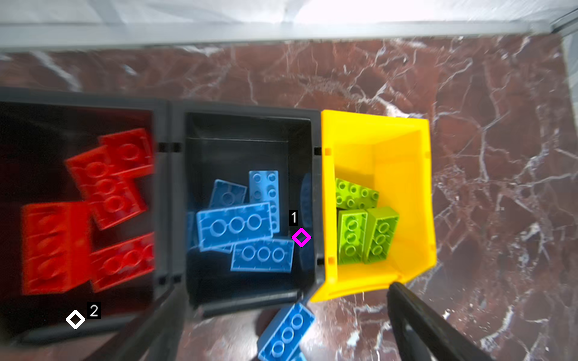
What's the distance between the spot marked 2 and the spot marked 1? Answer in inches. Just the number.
7.7

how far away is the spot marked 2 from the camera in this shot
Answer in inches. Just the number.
6.3

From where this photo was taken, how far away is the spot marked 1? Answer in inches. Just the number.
8.4

